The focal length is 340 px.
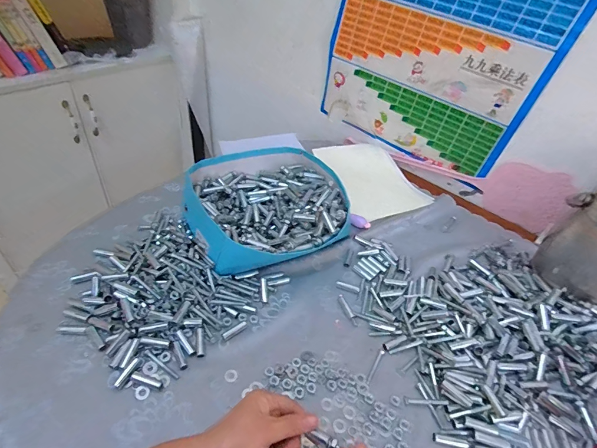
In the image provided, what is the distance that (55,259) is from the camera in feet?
1.858

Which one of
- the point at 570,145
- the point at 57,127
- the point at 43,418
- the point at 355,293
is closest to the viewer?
the point at 43,418

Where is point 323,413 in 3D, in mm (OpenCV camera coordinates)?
(31, 238, 430)

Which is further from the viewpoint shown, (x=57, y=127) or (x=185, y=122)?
(x=185, y=122)

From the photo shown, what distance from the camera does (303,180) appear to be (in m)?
0.682

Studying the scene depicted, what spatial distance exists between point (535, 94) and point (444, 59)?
0.181 metres

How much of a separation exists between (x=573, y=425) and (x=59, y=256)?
2.636 ft

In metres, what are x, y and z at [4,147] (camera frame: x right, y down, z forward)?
(-0.851, -0.222, 0.954)

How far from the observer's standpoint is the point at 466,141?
2.529 ft

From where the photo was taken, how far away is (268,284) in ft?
1.829

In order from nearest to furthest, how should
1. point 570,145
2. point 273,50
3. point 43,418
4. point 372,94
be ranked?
point 43,418
point 570,145
point 372,94
point 273,50

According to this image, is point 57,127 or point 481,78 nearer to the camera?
point 481,78

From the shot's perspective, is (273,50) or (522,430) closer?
(522,430)

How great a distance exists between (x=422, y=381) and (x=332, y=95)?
0.720 metres

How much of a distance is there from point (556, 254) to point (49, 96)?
1.251 metres

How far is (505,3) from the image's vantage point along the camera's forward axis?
0.620 metres

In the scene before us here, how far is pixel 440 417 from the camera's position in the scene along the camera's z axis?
442 mm

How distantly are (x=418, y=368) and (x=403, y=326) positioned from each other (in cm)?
6.2

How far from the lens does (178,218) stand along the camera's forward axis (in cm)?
64.5

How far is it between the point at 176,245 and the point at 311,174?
30.0 cm

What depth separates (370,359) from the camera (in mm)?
489

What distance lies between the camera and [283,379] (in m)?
0.452

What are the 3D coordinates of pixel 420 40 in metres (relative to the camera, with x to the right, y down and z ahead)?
(0.253, -0.382, 0.726)
